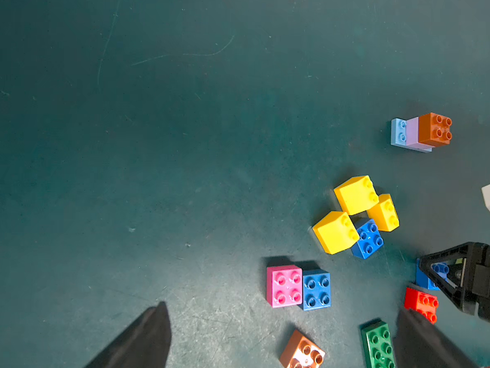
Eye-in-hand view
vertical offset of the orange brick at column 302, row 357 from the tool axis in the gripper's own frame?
183 mm down
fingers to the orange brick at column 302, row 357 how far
209 mm
